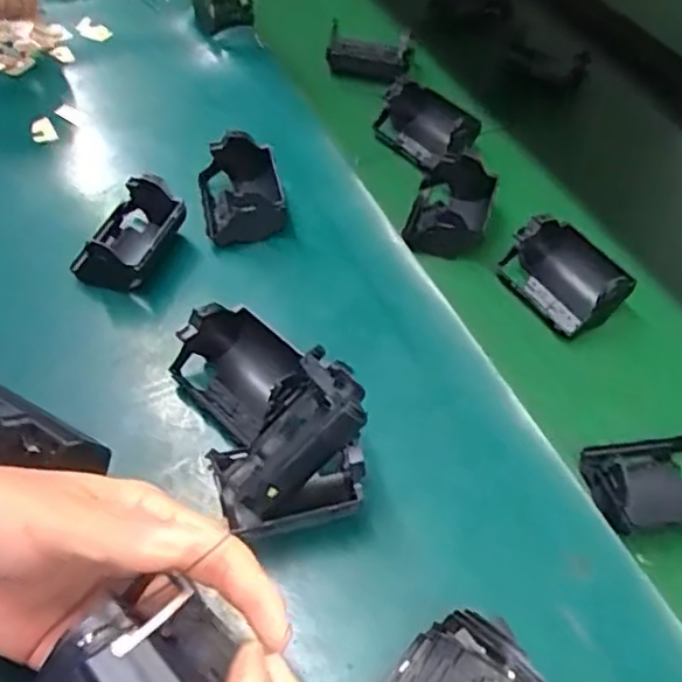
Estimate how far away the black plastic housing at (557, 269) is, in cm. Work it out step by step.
Edge pixels: (513, 235), (609, 317)
True size ≈ 7.9 cm
Apparent size = √((609 − 513)² + (317 − 235)²) = 126 px
Focal length ≈ 710 px
Distance from the camera = focal length × true size ÷ apparent size = 710 × 7.9 ÷ 126 = 44.5 cm
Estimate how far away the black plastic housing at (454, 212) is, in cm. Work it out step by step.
Edge pixels: (472, 156), (432, 256)
True size ≈ 7.4 cm
Apparent size = √((472 − 432)² + (256 − 156)²) = 108 px
Distance from the camera = focal length × true size ÷ apparent size = 710 × 7.4 ÷ 108 = 48.6 cm
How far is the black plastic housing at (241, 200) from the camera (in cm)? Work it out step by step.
Edge pixels: (241, 131), (241, 244)
True size ≈ 7.5 cm
Apparent size = 244 − 131 = 113 px
Distance from the camera = focal length × true size ÷ apparent size = 710 × 7.5 ÷ 113 = 47.1 cm
